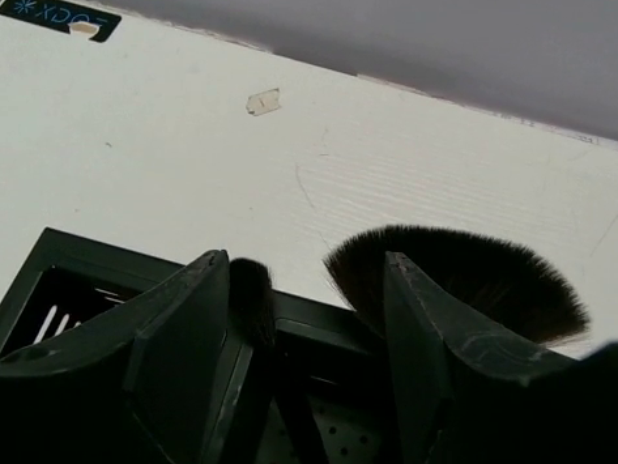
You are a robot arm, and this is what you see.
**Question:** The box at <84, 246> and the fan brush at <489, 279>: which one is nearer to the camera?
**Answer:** fan brush

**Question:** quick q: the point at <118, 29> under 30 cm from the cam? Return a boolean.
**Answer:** False

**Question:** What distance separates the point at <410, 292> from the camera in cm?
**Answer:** 10.8

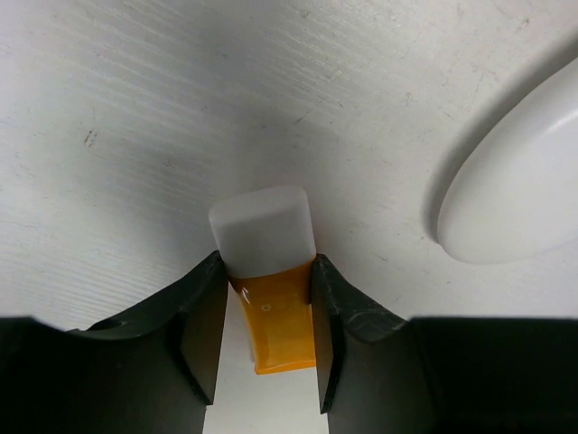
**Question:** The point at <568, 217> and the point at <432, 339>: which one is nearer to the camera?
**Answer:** point at <432, 339>

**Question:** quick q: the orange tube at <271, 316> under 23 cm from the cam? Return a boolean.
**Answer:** True

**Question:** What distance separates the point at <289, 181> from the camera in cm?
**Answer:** 13.1

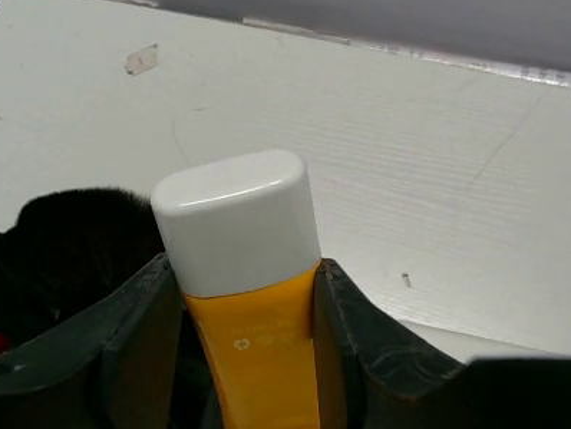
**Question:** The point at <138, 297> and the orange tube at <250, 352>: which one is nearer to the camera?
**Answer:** point at <138, 297>

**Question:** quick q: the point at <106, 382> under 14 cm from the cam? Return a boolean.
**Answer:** True

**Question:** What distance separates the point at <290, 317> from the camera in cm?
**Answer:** 14.0

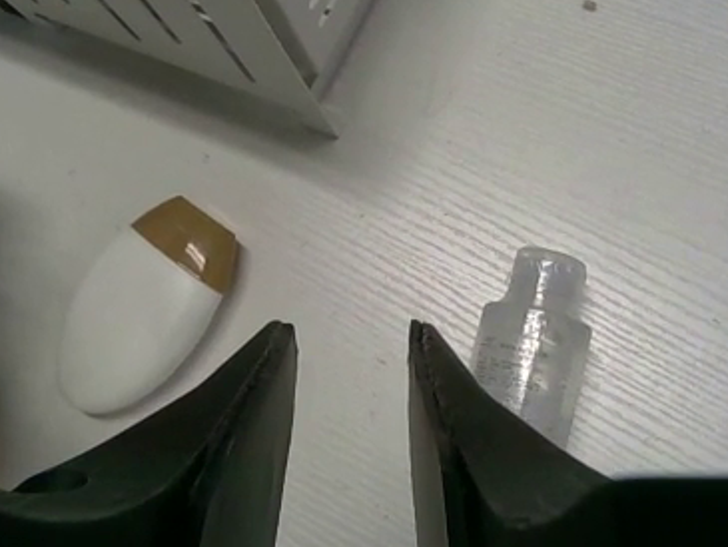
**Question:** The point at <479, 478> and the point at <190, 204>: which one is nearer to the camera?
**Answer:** point at <479, 478>

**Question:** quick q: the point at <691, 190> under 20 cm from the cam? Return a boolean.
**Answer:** False

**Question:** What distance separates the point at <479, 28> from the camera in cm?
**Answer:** 35.1

